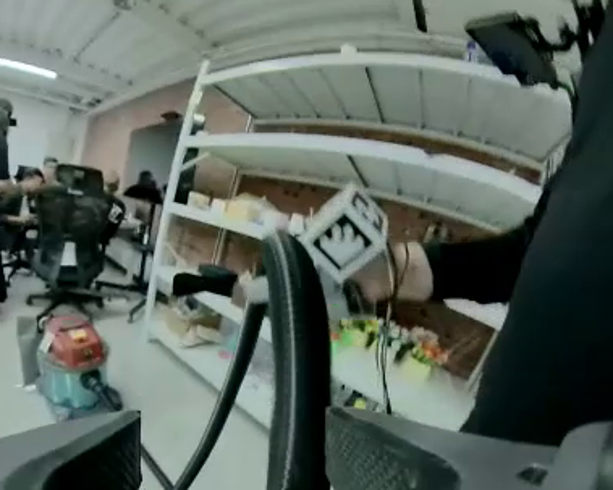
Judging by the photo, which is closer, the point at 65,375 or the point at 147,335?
the point at 65,375

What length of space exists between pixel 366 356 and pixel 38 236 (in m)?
2.12

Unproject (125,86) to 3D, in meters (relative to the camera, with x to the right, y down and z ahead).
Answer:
(-2.680, -2.762, 3.036)

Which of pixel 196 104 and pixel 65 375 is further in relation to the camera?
pixel 196 104

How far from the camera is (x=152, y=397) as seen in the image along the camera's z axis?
96.8 centimetres

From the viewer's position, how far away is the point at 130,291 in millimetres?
2035

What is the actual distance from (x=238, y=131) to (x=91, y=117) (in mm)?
4317

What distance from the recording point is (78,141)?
11.705ft

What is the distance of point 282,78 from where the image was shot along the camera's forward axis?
1270 millimetres

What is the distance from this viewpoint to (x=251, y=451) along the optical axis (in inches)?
35.84

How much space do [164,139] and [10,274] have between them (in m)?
1.96

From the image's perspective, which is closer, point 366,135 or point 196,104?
point 196,104

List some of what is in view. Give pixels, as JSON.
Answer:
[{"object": "hose", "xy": [288, 413]}]

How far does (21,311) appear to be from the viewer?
99.7cm

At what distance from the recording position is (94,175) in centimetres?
115.5

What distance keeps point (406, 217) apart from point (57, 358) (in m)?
1.88

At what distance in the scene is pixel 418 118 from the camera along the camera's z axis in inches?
53.23

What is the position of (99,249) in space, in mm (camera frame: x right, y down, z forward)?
(-1501, -27, 1400)
